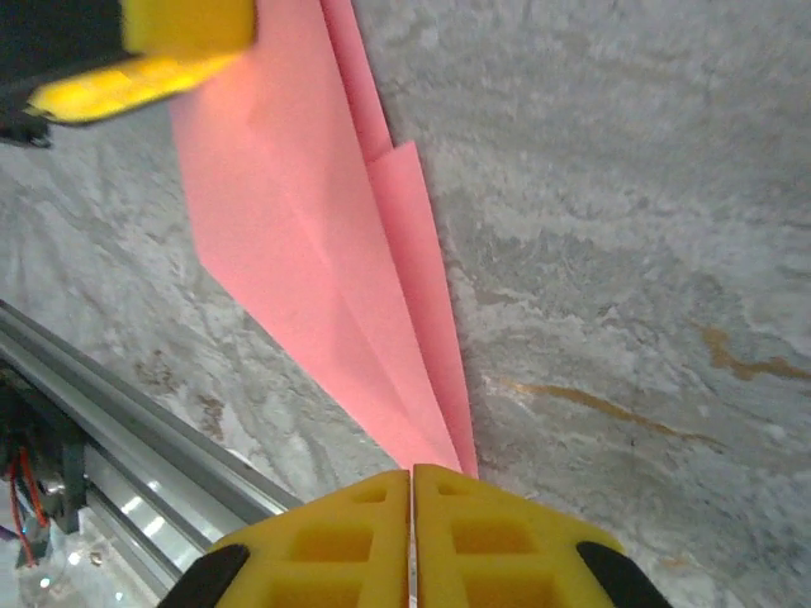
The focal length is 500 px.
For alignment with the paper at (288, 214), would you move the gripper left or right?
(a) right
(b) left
b
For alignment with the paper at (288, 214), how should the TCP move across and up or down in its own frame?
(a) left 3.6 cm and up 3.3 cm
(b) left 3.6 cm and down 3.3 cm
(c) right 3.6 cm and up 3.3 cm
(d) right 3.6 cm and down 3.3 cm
a
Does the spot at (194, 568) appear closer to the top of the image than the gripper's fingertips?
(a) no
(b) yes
a
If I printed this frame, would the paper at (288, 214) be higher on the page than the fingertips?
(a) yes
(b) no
a
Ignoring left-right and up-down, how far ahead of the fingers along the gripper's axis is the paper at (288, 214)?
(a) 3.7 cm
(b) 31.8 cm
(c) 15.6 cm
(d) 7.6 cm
d
